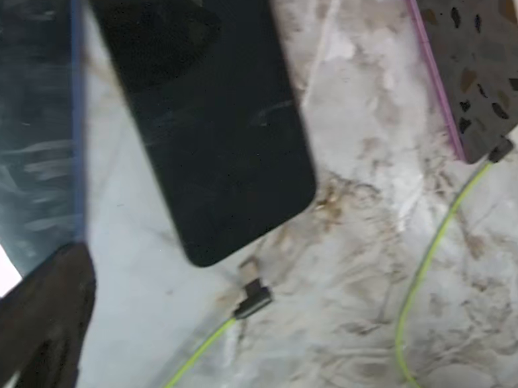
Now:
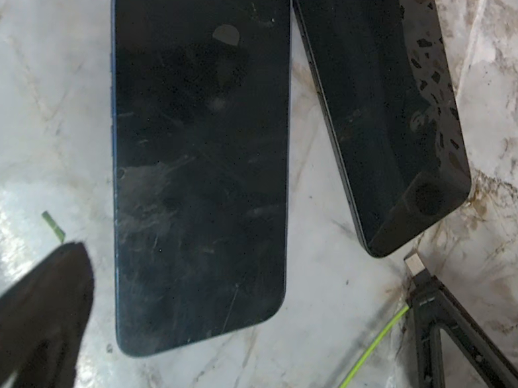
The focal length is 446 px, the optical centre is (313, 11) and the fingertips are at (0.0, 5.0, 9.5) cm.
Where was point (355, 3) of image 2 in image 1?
out of view
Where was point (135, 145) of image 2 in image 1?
out of view
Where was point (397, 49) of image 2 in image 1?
[223, 46]
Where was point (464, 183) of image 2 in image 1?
[310, 186]
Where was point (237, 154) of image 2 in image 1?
[9, 161]
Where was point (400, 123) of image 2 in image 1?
[227, 125]
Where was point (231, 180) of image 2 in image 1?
[2, 191]
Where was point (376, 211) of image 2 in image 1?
[198, 219]
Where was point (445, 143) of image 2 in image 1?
[285, 145]
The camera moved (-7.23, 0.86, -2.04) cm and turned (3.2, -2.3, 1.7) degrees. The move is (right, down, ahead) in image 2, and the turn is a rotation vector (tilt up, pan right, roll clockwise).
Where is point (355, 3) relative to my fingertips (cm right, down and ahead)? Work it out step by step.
Same point in image 1: out of view, so can't triangulate
Depth ≈ 20.5 cm
Right of the camera = (x − centre x) × depth ÷ focal length = (355 − 313) × 20.5 ÷ 446 = 1.9 cm
Down from the camera = (y − centre y) × depth ÷ focal length = (3 − 11) × 20.5 ÷ 446 = -0.4 cm
Offset = (right, down, depth) − fingertips = (1.9, -0.4, 20.5) − (0.0, 5.0, 9.5) = (1.9, -5.4, 11.0) cm
If I closed now, would that point be between the fingertips? no
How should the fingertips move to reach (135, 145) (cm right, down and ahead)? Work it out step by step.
Same point in image 1: out of view, so can't triangulate
Depth ≈ 16.9 cm
Right of the camera ≈ -6.7 cm
Down from the camera ≈ 4.7 cm
Offset = (right, down, depth) − fingertips = (-6.7, 4.7, 16.9) − (0.0, 5.0, 9.5) = (-6.7, -0.3, 7.4) cm
If I closed now, would that point be between the fingertips? no
